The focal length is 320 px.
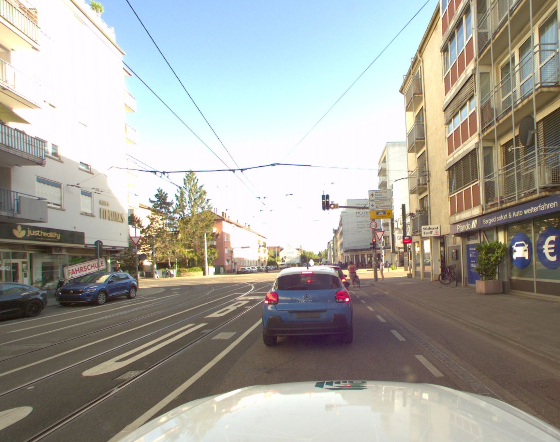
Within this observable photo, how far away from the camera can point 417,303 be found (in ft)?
32.4

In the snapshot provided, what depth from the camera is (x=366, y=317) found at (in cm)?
824

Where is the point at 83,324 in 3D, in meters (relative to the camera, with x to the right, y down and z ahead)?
(-5.51, 3.02, 9.97)

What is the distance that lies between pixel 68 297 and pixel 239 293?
24.5 feet

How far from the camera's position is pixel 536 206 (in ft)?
25.8

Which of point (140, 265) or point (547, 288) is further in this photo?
point (140, 265)

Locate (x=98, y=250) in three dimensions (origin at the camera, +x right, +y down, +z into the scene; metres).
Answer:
(-10.27, 1.87, 20.67)

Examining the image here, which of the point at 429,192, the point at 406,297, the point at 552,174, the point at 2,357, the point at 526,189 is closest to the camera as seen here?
the point at 2,357

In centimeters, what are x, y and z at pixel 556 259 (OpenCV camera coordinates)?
(779, 102, 761)

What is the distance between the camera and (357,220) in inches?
2860

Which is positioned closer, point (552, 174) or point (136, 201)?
point (552, 174)

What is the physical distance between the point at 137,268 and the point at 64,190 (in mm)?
47920

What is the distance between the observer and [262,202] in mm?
20116

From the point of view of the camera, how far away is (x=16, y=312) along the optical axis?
13.1 metres

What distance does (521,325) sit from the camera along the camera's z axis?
5365 mm

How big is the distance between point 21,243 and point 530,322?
861 inches

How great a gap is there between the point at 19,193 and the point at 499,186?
2021cm

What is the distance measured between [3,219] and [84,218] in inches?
235

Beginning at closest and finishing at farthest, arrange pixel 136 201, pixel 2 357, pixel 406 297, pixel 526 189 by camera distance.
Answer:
pixel 2 357, pixel 526 189, pixel 406 297, pixel 136 201

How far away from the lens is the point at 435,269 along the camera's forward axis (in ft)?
56.5

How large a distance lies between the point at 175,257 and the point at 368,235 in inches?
1694

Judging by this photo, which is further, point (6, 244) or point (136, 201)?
point (136, 201)

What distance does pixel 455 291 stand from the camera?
38.2 ft
